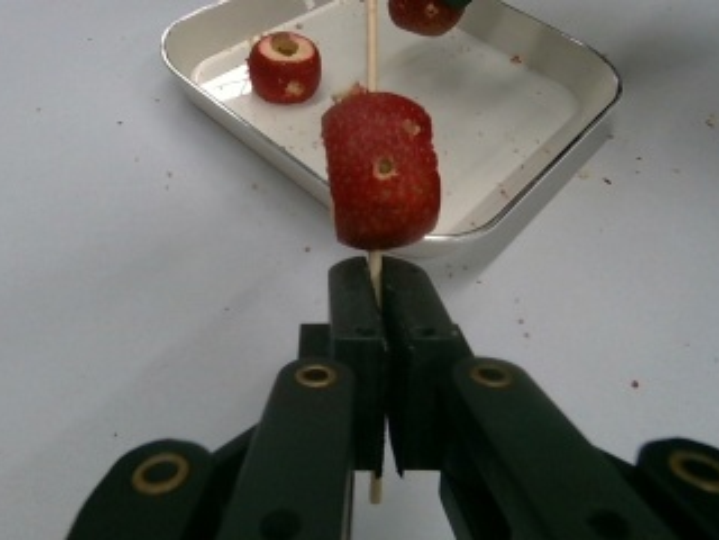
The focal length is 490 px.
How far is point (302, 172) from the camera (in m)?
0.156
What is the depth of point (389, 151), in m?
0.074
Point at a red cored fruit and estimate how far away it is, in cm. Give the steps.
Pixel: (284, 57)
Edge pixels: (250, 67), (320, 67)
Size in the image = 320 − 250 = 70 px
Physical size ≈ 2.7 cm
Distance from the camera = focal length × physical size / size in the image = 490 × 2.7 / 70 = 18.9 cm
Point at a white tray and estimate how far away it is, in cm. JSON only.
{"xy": [517, 91], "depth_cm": 21.8}
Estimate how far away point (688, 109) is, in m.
0.227
